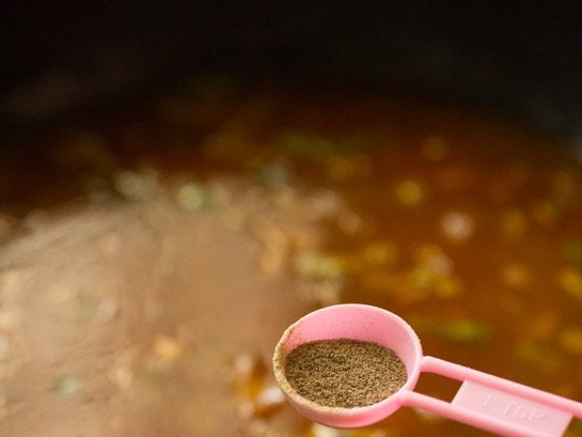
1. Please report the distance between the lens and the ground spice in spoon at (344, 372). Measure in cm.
31.7
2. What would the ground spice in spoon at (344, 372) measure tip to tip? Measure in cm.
2.5
